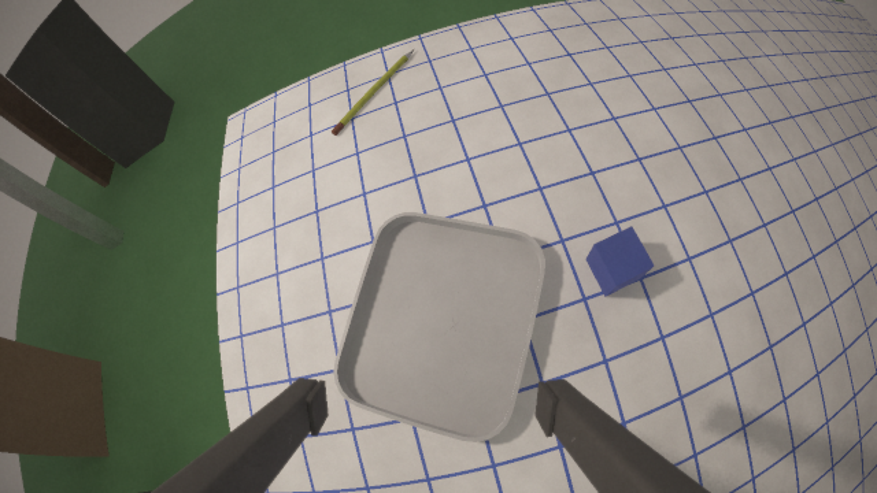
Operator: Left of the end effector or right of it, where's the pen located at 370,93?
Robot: left
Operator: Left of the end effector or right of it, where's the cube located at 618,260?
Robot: right
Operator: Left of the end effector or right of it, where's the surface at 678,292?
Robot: right
